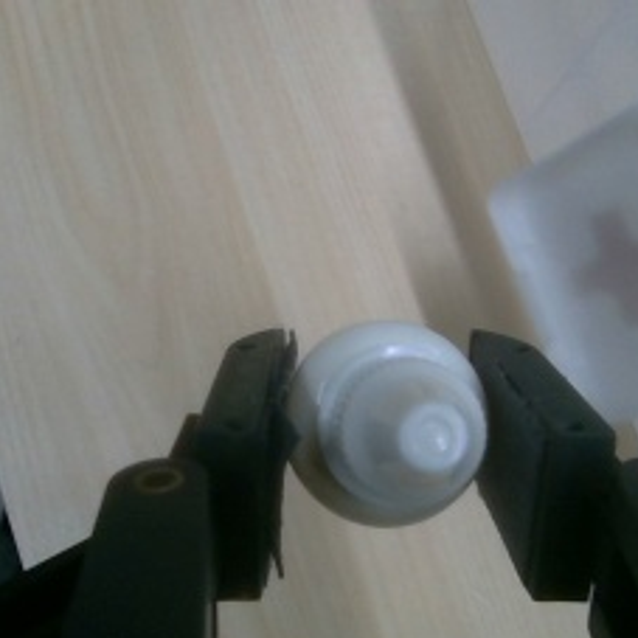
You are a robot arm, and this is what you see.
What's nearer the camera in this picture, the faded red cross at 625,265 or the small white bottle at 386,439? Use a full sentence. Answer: Of the faded red cross at 625,265 and the small white bottle at 386,439, the shallower in depth is the small white bottle.
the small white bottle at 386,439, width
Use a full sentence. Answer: The small white bottle at 386,439 measures 27 mm across.
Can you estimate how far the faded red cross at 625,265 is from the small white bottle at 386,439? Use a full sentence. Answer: The distance of the small white bottle at 386,439 from the faded red cross at 625,265 is about 104 mm.
